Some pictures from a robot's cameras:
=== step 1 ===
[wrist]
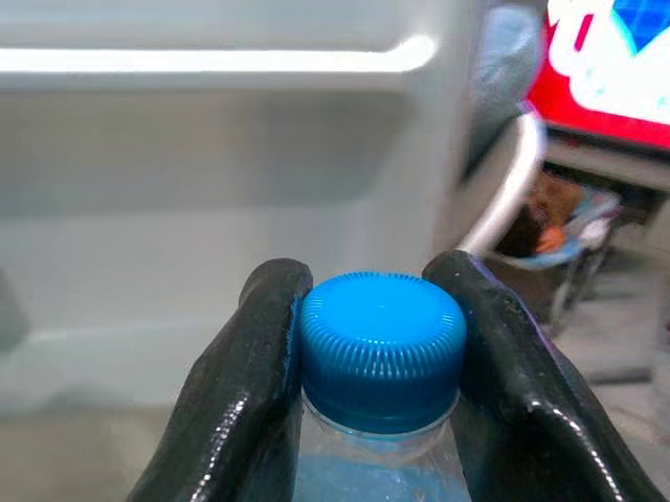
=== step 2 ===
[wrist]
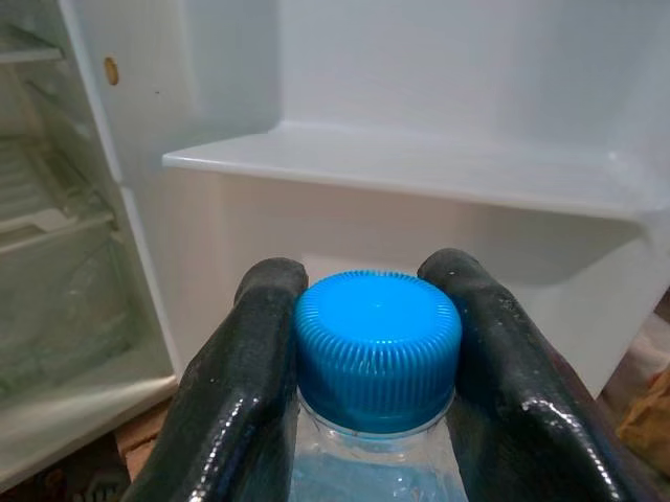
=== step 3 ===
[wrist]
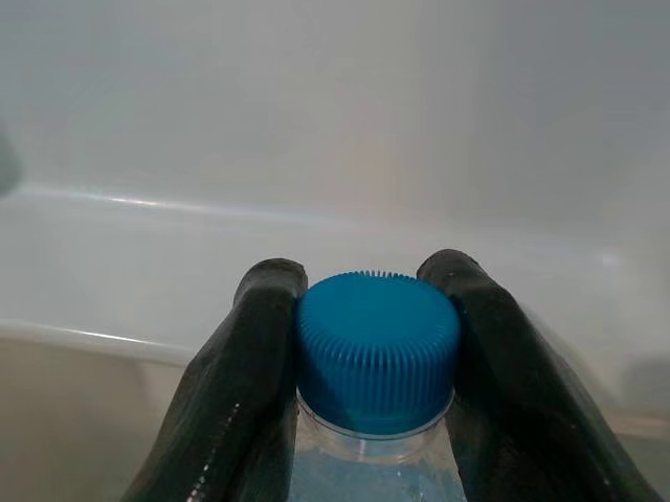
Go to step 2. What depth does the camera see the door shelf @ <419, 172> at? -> 25.4 cm
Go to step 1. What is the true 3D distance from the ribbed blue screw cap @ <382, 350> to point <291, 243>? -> 21.1 cm
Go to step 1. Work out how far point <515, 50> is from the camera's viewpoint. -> 39.0 cm
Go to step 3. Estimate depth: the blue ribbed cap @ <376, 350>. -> 6.7 cm
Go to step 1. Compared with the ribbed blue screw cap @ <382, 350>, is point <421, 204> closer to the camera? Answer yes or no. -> No
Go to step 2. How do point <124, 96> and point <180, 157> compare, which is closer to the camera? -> Point <180, 157>
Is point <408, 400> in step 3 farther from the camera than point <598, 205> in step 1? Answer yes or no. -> No
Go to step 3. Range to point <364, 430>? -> 7.2 cm
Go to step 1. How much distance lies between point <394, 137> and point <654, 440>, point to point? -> 106.3 cm
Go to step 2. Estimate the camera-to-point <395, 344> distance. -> 6.6 cm
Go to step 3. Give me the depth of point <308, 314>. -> 7.4 cm
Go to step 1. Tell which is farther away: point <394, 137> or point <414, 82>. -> Point <394, 137>
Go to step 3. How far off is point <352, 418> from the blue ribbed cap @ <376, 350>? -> 1.4 cm
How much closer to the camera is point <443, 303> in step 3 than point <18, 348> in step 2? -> 44.8 cm
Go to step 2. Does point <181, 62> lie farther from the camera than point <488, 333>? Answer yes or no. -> Yes
